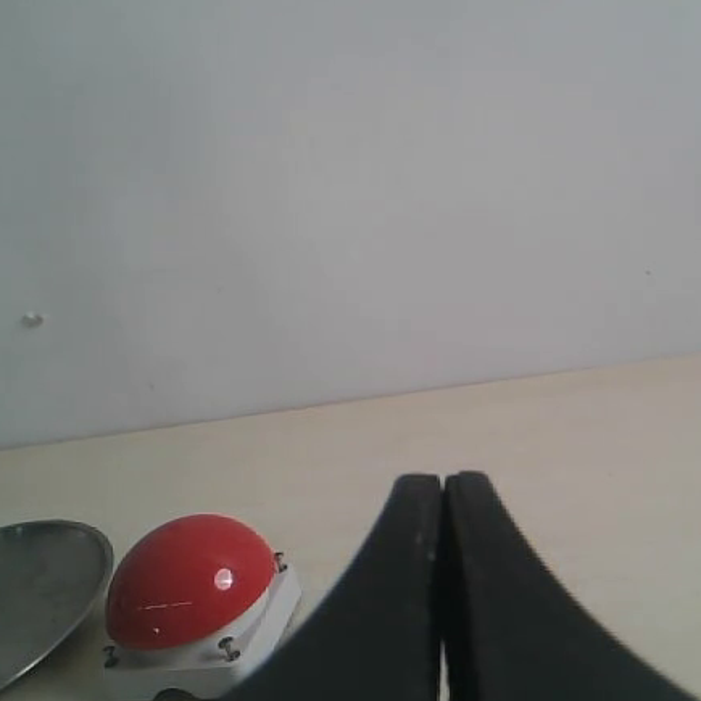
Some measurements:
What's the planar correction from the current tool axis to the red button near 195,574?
The gripper should go 12.1 cm left and 19.6 cm down.
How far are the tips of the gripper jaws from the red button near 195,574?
About 33.1 cm from the red button near 195,574.
